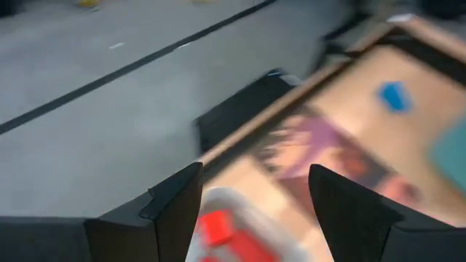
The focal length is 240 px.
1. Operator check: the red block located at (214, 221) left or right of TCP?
left
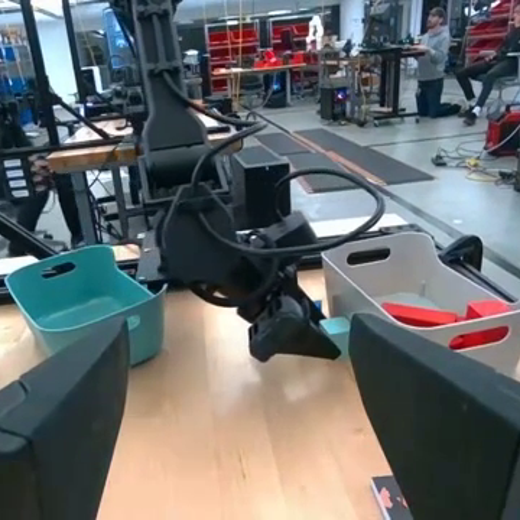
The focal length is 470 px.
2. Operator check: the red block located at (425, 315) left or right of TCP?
right
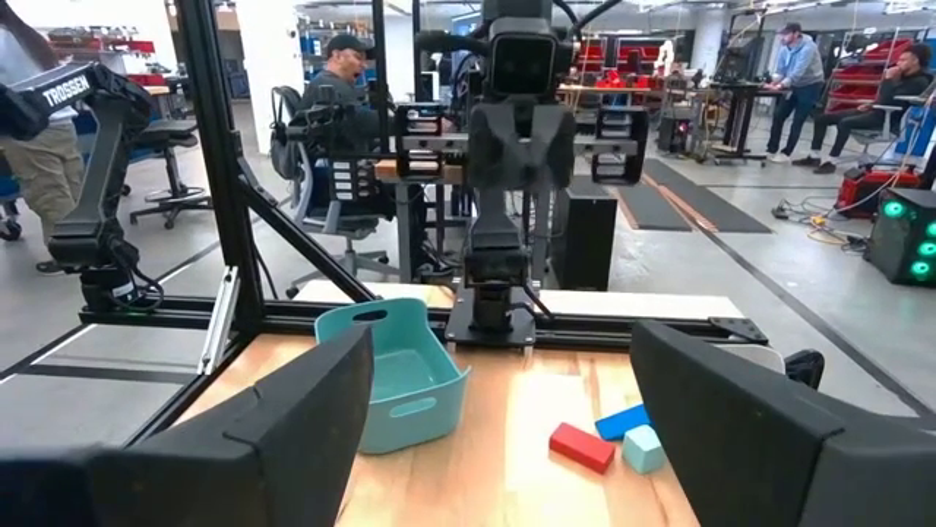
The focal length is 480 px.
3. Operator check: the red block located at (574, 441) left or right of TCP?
right
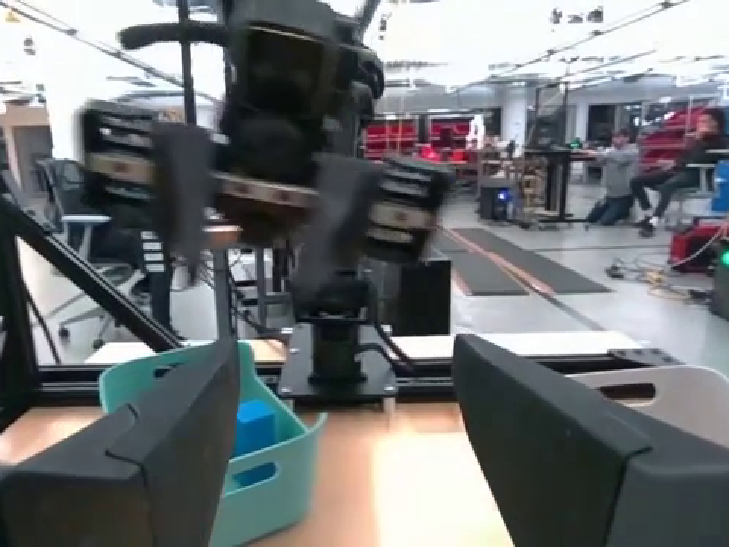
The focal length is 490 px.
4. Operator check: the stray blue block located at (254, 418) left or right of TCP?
left
